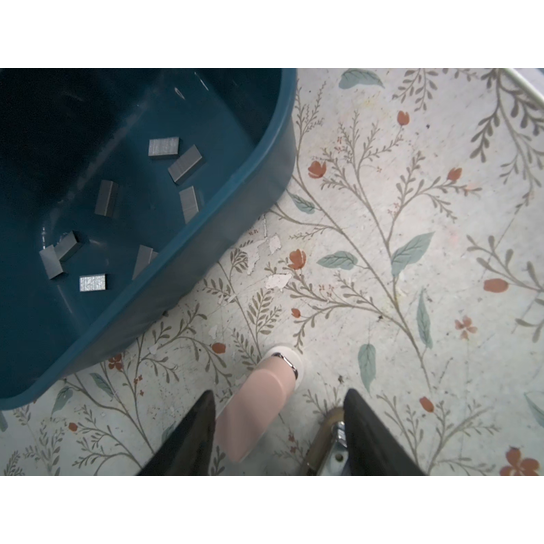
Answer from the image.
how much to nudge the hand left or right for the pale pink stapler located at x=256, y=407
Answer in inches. 0.4 to the left
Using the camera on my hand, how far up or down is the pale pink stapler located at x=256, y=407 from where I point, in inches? 0.7 down
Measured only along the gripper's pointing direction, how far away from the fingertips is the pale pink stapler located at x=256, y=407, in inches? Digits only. 0.5
